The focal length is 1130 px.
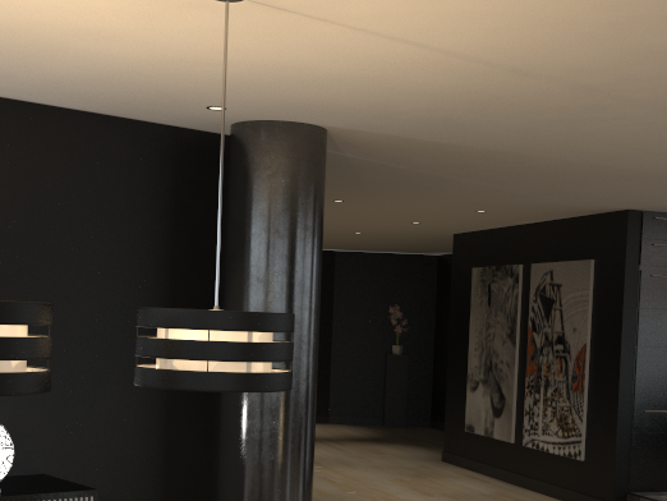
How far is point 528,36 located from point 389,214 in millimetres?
7169

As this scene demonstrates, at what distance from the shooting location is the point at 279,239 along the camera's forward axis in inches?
246

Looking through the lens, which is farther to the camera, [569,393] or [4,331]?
[569,393]

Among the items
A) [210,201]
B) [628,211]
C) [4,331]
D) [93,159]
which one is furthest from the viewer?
[628,211]

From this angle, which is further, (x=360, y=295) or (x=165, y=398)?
(x=360, y=295)

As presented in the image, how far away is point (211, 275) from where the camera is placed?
6729mm

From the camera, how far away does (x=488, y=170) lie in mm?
7947

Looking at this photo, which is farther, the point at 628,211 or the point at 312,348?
the point at 628,211

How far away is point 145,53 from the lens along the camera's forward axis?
480 centimetres

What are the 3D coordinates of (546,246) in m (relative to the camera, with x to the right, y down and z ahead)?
(2.14, -0.04, 11.40)

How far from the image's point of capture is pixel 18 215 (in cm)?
595

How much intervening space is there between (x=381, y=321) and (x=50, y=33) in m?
13.5

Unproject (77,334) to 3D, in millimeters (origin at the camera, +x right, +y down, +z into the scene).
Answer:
(-1400, 458, 6146)

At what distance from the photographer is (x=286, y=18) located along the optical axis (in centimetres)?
417

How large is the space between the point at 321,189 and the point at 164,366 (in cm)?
287

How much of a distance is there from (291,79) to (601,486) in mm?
6240

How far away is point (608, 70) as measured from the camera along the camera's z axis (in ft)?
15.7

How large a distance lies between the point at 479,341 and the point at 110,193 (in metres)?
7.06

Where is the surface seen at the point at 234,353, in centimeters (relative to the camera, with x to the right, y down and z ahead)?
(-32, 33, 358)

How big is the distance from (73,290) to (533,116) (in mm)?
2610

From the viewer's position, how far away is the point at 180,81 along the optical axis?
5.34 m

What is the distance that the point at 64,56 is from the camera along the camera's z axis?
4.94 m

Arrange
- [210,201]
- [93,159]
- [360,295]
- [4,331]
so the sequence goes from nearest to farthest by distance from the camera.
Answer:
[4,331] → [93,159] → [210,201] → [360,295]
